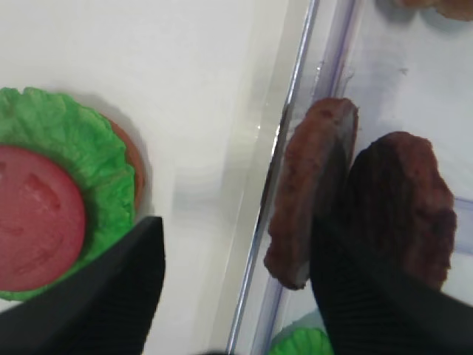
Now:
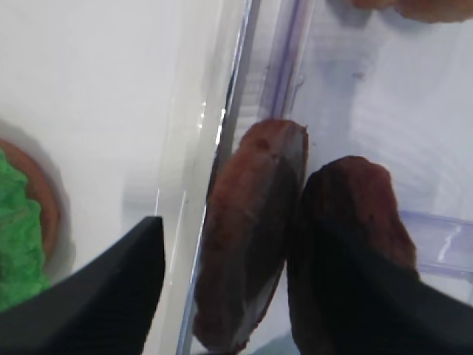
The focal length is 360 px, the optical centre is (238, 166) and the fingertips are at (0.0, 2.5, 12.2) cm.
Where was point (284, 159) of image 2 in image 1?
[341, 129]
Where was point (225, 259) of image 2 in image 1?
[297, 200]
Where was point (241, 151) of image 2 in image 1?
[308, 119]
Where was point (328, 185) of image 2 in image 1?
[377, 156]
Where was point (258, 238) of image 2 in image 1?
[322, 188]
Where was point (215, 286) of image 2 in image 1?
[288, 222]
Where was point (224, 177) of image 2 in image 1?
[296, 137]
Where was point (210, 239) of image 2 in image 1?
[285, 184]
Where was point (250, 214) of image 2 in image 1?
[319, 164]
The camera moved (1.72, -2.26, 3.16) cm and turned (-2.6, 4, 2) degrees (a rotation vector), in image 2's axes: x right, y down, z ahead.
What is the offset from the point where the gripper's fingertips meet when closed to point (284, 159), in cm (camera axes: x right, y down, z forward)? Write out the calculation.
Same point in image 1: (341, 129)
Lens distortion: small
With the camera's turn undone = (341, 129) rotated by (2.6, -4, -2) degrees = (313, 110)
Disparity in y = 110 − 159 = -49 px
Pixels from centre = 110 − 166 = -56 px
Depth = (focal length × move down − pixels from centre × move ahead) ÷ disparity = (360 × (-2.26) − (-56) × 3.16) ÷ (-49) = (-813.6 − (-176.96)) ÷ (-49) = -636.64 ÷ (-49) = 13.0 cm
Right of the camera = (x − centre x) × depth ÷ focal length = (284 − 238) × 13.0 ÷ 360 = 1.7 cm
Down from the camera = (y − centre y) × depth ÷ focal length = (159 − 166) × 13.0 ÷ 360 = -0.3 cm
Offset = (right, down, depth) − fingertips = (1.7, -0.3, 13.0) − (0.0, 2.5, 12.2) = (1.7, -2.8, 0.8) cm
Would the fingertips close on that exact spot? no
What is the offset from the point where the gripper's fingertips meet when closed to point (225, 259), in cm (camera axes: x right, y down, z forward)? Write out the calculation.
Same point in image 1: (297, 200)
Lens distortion: small
With the camera's turn undone = (297, 200) rotated by (2.6, -4, -2) degrees = (272, 182)
Disparity in y = 182 − 259 = -77 px
Pixels from centre = 182 − 166 = 16 px
Depth = (focal length × move down − pixels from centre × move ahead) ÷ disparity = (360 × (-2.26) − 16 × 3.16) ÷ (-77) = (-813.6 − 50.56) ÷ (-77) = -864.16 ÷ (-77) = 11.2 cm
Right of the camera = (x − centre x) × depth ÷ focal length = (225 − 238) × 11.2 ÷ 360 = -0.4 cm
Down from the camera = (y − centre y) × depth ÷ focal length = (259 − 166) × 11.2 ÷ 360 = 2.9 cm
Offset = (right, down, depth) − fingertips = (-0.4, 2.9, 11.2) − (0.0, 2.5, 12.2) = (-0.4, 0.4, -1.0) cm
Would the fingertips close on that exact spot? yes
